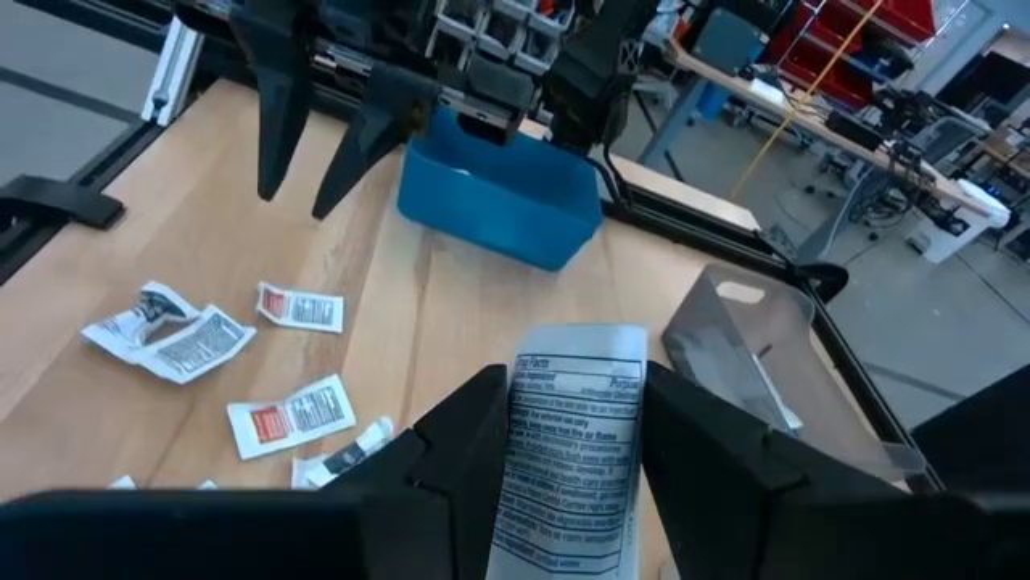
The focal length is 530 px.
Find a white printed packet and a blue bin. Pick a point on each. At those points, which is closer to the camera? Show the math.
White printed packet: at (119, 332), depth ≈ 27.7 cm
Blue bin: at (506, 195), depth ≈ 44.2 cm
Comparison: 27.7 < 44.2
Answer: white printed packet
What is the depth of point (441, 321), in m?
0.399
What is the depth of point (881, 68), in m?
3.939
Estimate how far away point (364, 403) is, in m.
0.323
